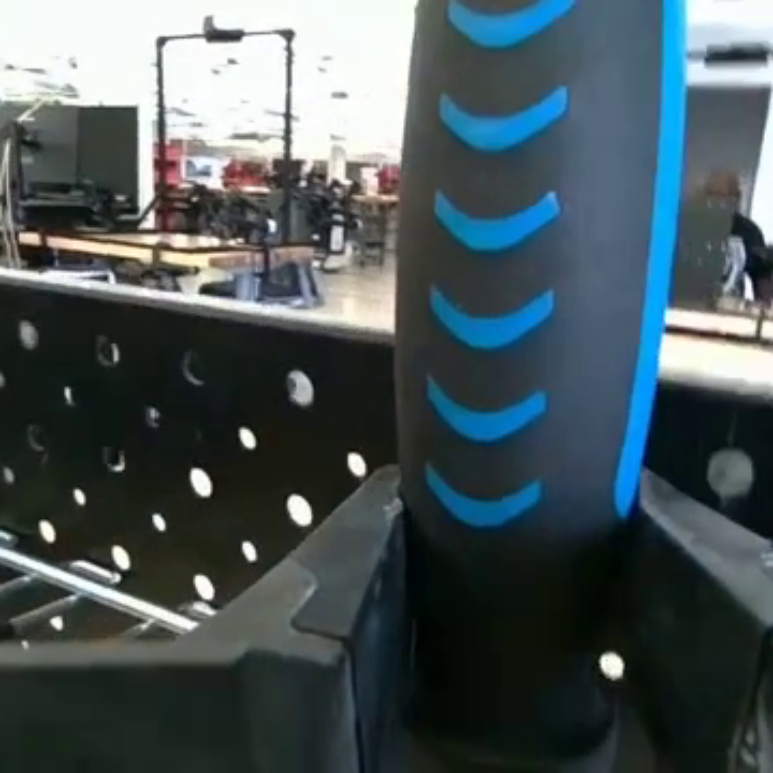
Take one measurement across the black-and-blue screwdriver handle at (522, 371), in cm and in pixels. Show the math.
True span ~ 3.1 cm
Edge pixels: (397, 363), (654, 381)
Span in the image = sqrt((654 - 397)**2 + (381 - 363)**2) = 258 px
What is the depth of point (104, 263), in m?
3.08
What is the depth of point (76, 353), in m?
0.15
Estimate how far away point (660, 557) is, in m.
0.08
